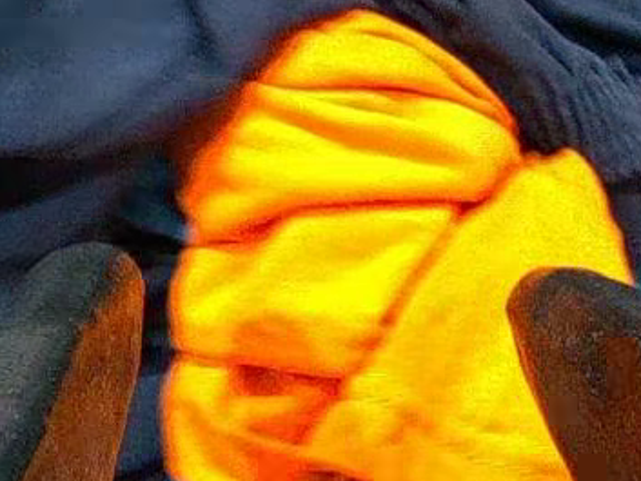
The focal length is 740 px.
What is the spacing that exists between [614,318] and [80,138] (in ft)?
0.355

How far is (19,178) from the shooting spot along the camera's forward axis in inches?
5.91

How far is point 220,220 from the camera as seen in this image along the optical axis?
166 millimetres

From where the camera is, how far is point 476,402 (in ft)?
0.506

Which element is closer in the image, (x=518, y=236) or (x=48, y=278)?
(x=48, y=278)

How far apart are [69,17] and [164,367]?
81mm

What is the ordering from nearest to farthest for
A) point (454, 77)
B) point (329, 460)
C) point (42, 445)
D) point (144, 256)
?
point (42, 445) → point (329, 460) → point (144, 256) → point (454, 77)

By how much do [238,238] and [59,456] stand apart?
102mm

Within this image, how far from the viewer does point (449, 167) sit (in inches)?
7.16

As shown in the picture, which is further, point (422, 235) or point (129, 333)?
point (422, 235)

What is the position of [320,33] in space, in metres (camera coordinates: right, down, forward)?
(0.000, -0.054, 0.194)

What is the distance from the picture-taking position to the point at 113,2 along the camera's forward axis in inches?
6.54

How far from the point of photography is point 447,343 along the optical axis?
159 millimetres

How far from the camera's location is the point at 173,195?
175 millimetres

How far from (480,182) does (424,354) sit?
5.2 cm

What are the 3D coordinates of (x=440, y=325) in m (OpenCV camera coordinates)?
(0.026, 0.019, 0.161)

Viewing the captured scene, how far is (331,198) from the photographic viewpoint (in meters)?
0.166

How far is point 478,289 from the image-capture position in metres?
0.170

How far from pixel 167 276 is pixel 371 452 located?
64mm

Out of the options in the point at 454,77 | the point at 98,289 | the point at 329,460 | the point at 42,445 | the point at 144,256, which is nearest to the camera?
the point at 42,445

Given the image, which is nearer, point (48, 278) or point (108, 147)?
point (48, 278)

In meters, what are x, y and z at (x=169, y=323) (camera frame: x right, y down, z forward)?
(-0.035, 0.020, 0.173)

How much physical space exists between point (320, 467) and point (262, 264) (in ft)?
0.143
